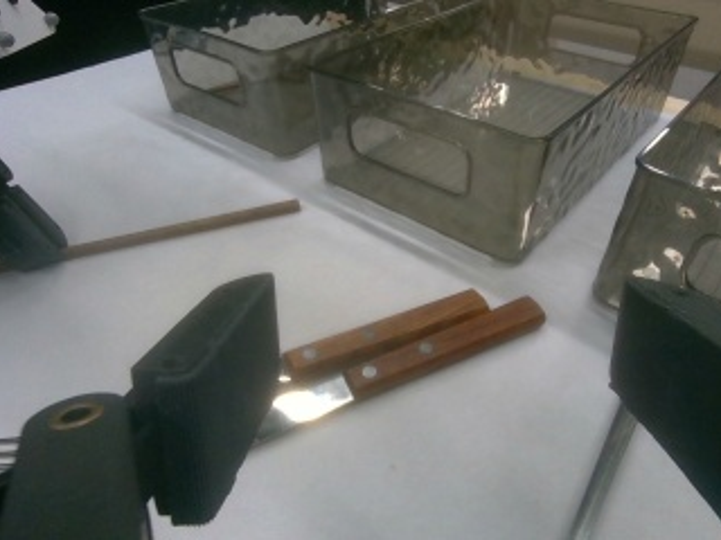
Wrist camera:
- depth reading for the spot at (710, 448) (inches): 3
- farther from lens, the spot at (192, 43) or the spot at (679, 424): spot at (192, 43)
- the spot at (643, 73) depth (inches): 11
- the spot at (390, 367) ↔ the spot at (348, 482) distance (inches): 2
